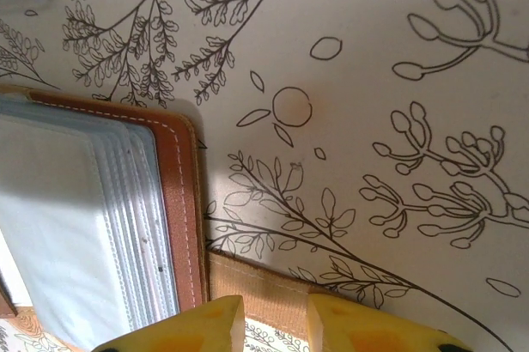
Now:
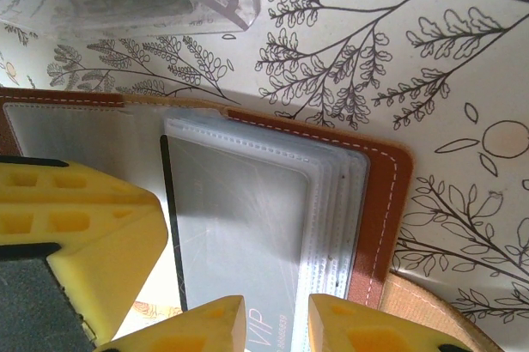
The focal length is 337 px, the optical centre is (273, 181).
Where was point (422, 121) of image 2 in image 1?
[218, 94]
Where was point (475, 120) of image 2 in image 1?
[262, 89]
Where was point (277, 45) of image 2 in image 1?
[77, 20]
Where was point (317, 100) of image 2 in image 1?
[125, 79]
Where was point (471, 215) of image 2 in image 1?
[282, 190]
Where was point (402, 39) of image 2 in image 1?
[183, 7]
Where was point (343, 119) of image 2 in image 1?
[152, 98]
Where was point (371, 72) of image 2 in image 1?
[164, 44]
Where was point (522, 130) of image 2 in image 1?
[302, 96]
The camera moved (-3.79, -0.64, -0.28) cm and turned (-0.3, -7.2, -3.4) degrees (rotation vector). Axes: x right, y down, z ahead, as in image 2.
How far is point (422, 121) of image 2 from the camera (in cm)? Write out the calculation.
Match in image 1: (218, 94)
Lens distortion: small
Without the rotation = (218, 94) rotated by (0.3, 7.2, 3.4) degrees = (266, 91)
Shift in x = 266 - 422 = -156 px
Pixels from centre = 266 - 273 = -7 px
Depth = (focal length * move right - pixels from centre * move ahead) / shift = (337 * (-3.79) - (-7) * (-0.28)) / (-156) = (-1277.23 - 1.96) / (-156) = -1279.19 / (-156) = 8.2 cm
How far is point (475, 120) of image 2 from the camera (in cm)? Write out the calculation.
Match in image 1: (262, 89)
Lens distortion: small
Without the rotation = (262, 89) rotated by (0.3, 7.2, 3.4) degrees = (310, 87)
Shift in x = 310 - 475 = -165 px
Pixels from centre = 310 - 273 = 37 px
Depth = (focal length * move right - pixels from centre * move ahead) / shift = (337 * (-3.79) - 37 * (-0.28)) / (-165) = (-1277.23 - (-10.36)) / (-165) = -1266.87 / (-165) = 7.7 cm
